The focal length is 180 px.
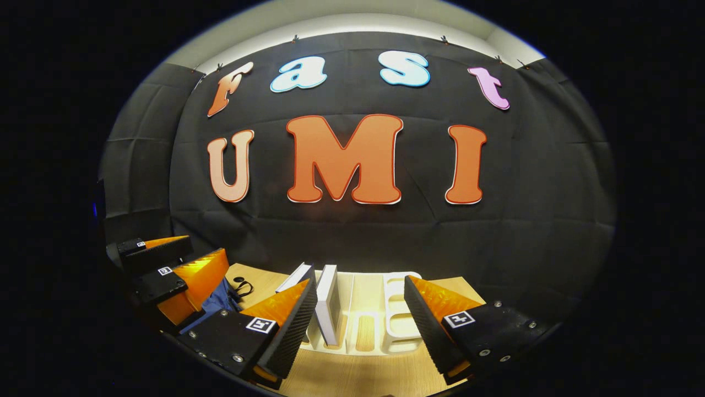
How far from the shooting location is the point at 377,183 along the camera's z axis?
1.669 feet

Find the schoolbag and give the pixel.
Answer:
(217, 300)

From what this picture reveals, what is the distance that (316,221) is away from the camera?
56.9 cm

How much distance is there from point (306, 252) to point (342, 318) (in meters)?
0.305

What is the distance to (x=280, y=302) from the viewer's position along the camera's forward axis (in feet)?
0.320

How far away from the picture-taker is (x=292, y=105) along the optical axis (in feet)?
1.669

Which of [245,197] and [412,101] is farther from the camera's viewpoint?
[245,197]

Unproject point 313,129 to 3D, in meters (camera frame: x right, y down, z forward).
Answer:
(-0.125, -0.261, 0.491)

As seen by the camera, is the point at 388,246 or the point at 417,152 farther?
the point at 388,246

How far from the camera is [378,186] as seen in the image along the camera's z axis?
0.511 m

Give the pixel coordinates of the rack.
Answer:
(397, 325)

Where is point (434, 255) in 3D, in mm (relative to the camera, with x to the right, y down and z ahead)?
(297, 213, 570)

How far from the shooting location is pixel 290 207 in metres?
0.560

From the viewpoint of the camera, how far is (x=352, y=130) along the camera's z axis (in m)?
0.488

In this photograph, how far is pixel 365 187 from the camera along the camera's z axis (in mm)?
514

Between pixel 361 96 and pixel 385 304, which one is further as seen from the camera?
pixel 361 96

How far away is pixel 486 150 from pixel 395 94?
38.8cm

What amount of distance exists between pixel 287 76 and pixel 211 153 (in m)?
0.494

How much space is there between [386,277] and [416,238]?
0.642ft
